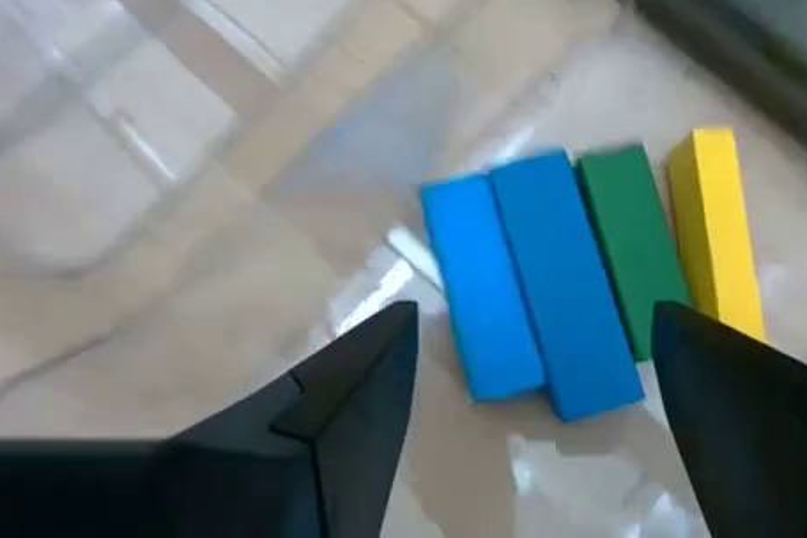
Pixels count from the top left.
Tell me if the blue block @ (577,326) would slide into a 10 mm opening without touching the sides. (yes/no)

no

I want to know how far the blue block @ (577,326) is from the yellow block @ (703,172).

70 mm

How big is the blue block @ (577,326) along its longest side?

87 mm

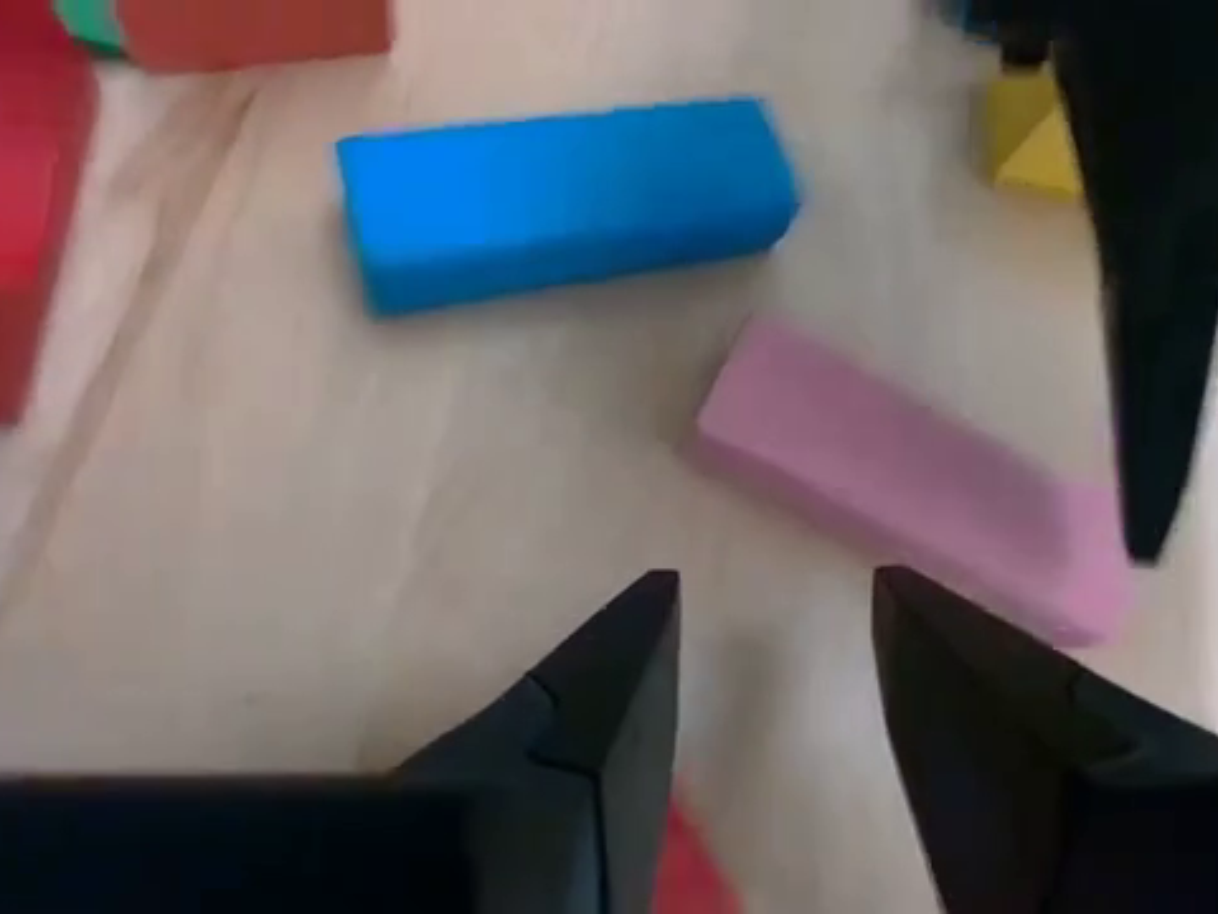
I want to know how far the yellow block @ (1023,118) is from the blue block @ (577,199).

97 mm

